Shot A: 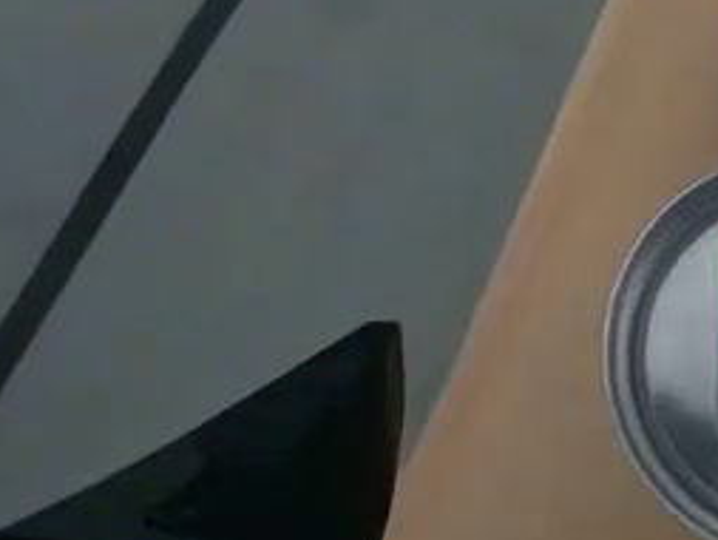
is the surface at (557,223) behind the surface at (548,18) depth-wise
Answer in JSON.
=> {"value": false}
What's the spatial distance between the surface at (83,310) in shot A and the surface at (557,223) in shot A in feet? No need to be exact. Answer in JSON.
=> {"value_ft": 5}
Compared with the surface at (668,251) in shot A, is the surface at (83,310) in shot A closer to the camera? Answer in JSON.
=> {"value": false}
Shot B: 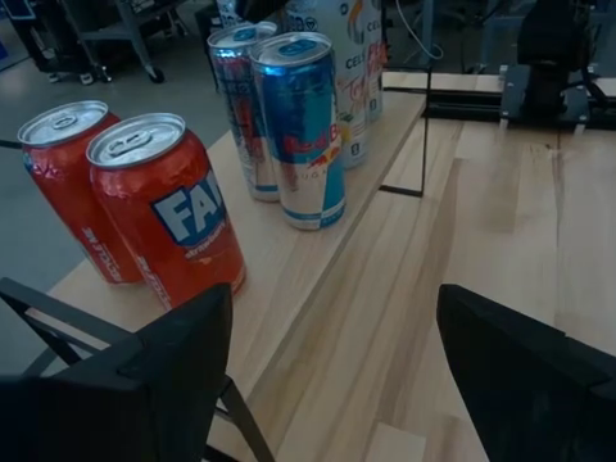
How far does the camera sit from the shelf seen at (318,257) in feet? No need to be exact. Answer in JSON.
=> {"value_ft": 1}
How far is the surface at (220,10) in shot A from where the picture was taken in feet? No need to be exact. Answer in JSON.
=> {"value_ft": 6}
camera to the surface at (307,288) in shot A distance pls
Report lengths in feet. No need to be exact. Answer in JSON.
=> {"value_ft": 5}
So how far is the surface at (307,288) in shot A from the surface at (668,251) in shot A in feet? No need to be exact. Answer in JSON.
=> {"value_ft": 4}
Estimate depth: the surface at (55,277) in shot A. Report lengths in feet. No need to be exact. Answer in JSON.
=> {"value_ft": 5}
